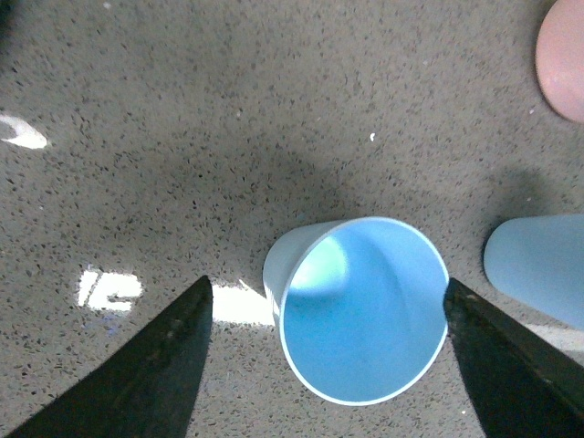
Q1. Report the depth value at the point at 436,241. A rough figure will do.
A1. 253 millimeters.

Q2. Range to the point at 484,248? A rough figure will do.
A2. 265 millimeters.

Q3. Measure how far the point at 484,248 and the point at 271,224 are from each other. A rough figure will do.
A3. 161 millimeters.

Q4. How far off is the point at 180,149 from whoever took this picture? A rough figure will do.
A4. 207 millimeters.

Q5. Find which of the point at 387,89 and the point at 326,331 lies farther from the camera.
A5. The point at 387,89.

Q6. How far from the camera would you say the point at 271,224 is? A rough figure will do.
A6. 222 millimeters.

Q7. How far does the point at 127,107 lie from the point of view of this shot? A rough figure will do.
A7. 198 millimeters.

